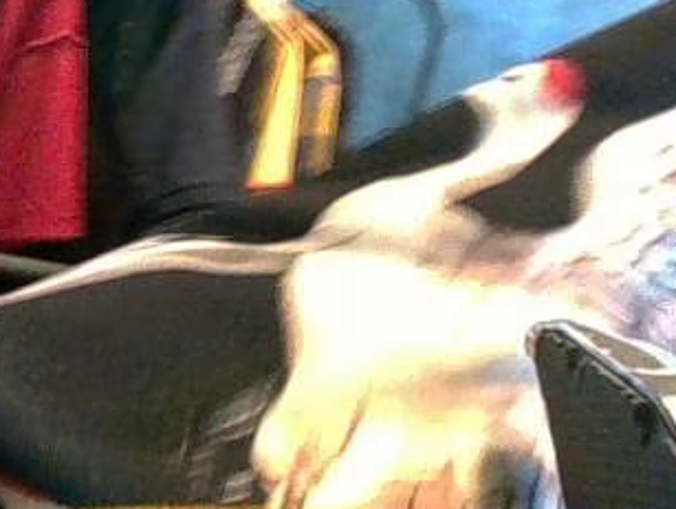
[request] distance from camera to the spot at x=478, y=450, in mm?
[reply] 113 mm
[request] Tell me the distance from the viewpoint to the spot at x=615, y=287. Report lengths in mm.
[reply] 144 mm
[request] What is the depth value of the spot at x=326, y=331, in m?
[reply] 0.114 m
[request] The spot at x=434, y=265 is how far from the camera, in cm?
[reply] 13.3 cm
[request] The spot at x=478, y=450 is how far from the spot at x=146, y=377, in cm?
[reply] 4.4 cm
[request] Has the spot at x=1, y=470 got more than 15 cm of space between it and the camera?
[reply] no
